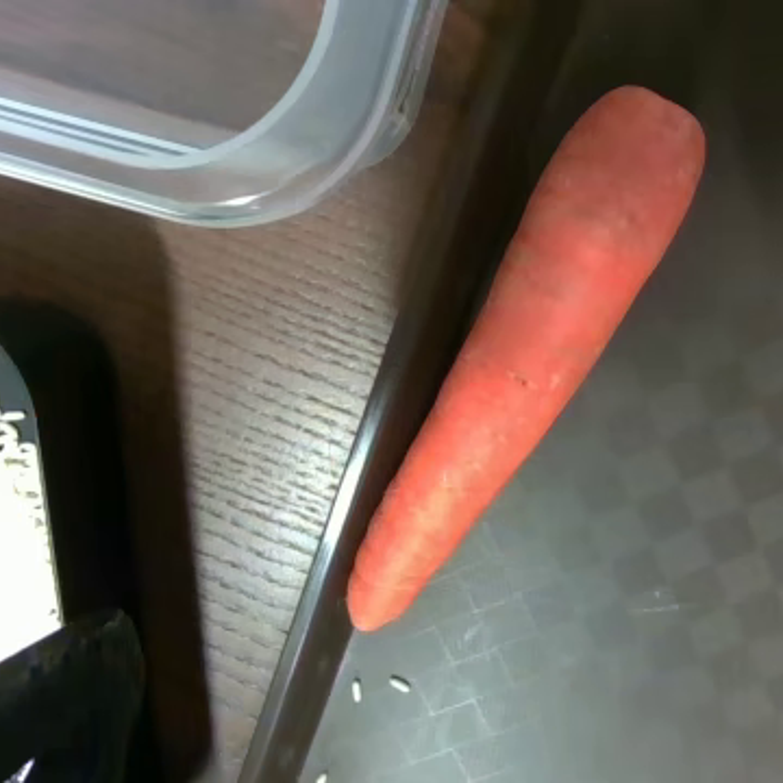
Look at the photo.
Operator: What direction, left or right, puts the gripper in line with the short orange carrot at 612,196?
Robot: right
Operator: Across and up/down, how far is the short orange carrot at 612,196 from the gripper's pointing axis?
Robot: 2.7 cm to the right and 4.6 cm up
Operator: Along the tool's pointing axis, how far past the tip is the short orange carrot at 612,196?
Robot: 6.7 cm
